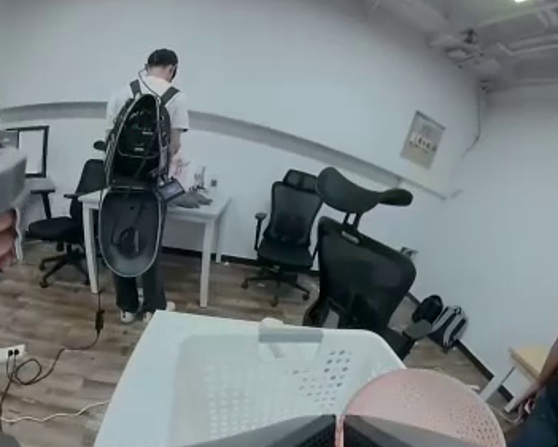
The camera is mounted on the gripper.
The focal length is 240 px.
1. Please report the distance between the lens and the spot at (x=492, y=342).
(A) 5.2 ft (B) 30.1 ft (C) 9.3 ft (D) 16.7 ft
A
2. The spot at (x=337, y=81) closer than the spot at (x=306, y=373)?
(A) Yes (B) No
B
3. how far between the spot at (x=426, y=229) and the spot at (x=480, y=99)
(A) 6.4 ft (B) 10.7 ft (C) 3.9 ft
A
4. Depth reading at the spot at (x=197, y=220)?
(A) 21.8 ft (B) 11.1 ft (C) 2.9 ft (D) 5.7 ft
D
5. Depth reading at the spot at (x=426, y=229)?
(A) 9.8 ft (B) 4.3 ft (C) 6.5 ft (D) 14.8 ft
A
